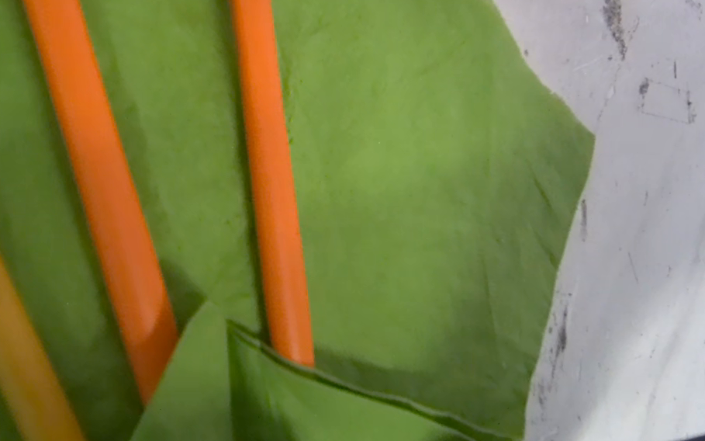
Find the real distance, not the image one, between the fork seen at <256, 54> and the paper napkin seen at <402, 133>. 1.6 inches
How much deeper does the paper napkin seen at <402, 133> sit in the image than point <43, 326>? 1.8 inches
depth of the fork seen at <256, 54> 3.6 inches
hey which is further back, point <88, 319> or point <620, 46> point <620, 46>
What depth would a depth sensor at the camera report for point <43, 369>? 2.8 inches
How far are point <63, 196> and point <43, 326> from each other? 0.7 inches
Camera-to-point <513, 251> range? 5.8 inches
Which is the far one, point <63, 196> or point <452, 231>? point <452, 231>
